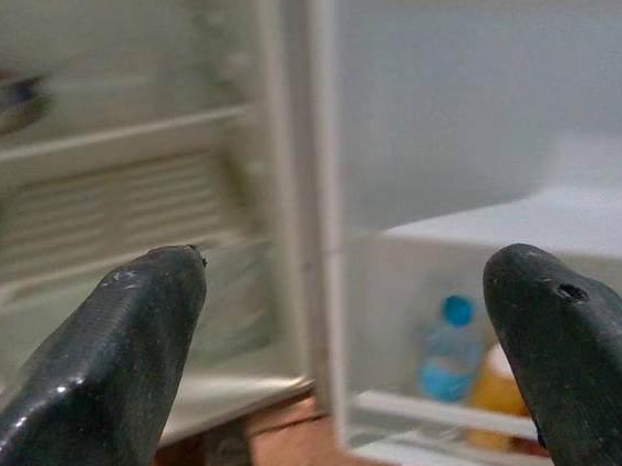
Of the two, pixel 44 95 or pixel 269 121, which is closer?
pixel 269 121

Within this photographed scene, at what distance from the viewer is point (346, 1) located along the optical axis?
0.911 feet

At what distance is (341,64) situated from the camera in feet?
0.969

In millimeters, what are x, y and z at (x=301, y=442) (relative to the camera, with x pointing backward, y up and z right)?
(-657, -311, -14)

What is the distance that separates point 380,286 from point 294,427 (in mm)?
337

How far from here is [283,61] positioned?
0.375m

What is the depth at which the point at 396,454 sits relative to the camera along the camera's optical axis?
528mm

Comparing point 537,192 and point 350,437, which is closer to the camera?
point 537,192

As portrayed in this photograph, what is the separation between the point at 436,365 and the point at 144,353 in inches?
17.34

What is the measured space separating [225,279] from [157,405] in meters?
0.567

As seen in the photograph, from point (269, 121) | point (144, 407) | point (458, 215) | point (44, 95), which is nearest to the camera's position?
point (144, 407)

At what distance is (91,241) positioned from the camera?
0.593 m

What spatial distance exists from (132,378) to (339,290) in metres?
0.332

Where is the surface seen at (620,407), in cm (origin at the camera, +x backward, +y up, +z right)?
(-5.9, -2.4, 4.2)

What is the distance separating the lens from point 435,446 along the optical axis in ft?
1.671

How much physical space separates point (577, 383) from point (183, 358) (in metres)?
0.072

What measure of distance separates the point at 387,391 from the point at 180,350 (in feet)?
1.442

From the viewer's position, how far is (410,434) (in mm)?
508

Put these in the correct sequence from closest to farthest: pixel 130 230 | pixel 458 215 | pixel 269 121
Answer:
1. pixel 458 215
2. pixel 269 121
3. pixel 130 230

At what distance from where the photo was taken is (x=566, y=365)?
7.1 cm

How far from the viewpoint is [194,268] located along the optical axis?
96mm

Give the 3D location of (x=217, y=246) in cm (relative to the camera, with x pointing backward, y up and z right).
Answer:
(-58.6, -1.8, -12.0)

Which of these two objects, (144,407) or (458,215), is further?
(458,215)
